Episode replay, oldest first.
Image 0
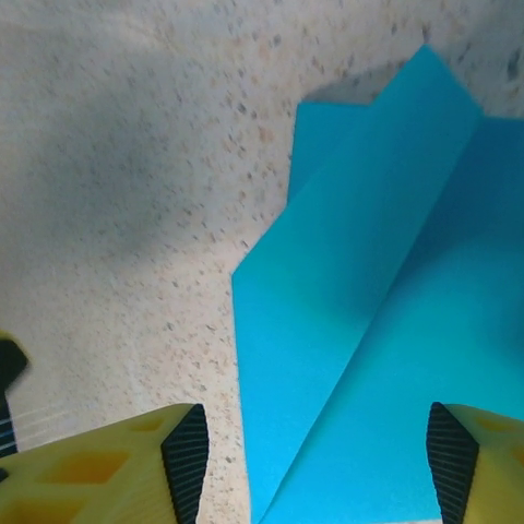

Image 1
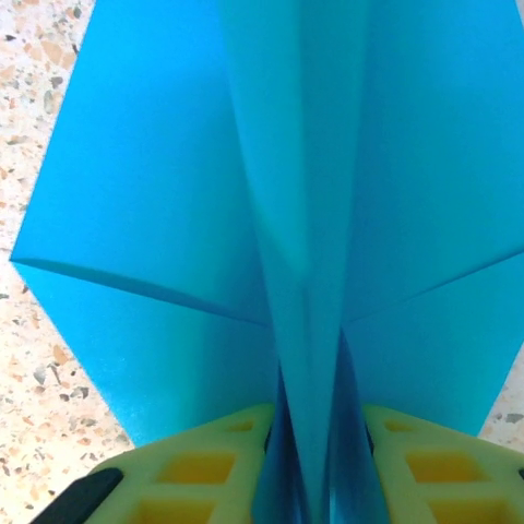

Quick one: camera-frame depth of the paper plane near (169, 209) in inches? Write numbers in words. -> Three inches.
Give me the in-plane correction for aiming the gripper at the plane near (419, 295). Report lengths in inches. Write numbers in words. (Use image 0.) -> Right by one inch and up by zero inches.
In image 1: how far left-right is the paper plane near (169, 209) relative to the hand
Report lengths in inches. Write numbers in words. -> Left by one inch.
